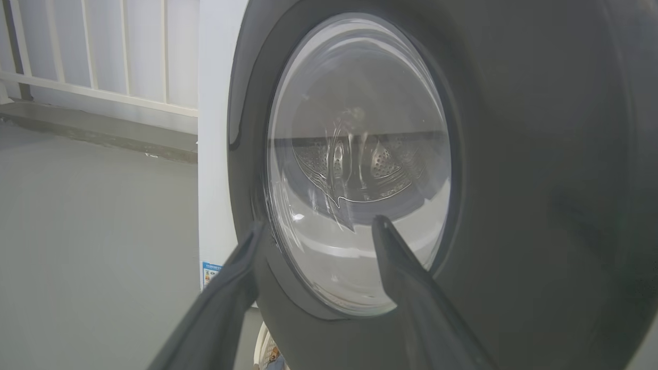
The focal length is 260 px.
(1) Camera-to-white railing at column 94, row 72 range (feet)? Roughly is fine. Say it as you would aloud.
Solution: four feet
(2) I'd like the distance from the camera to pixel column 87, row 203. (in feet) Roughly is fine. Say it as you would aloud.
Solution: three feet
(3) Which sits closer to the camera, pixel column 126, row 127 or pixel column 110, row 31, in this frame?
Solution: pixel column 110, row 31
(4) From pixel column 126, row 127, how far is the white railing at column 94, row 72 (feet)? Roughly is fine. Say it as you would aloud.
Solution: one foot
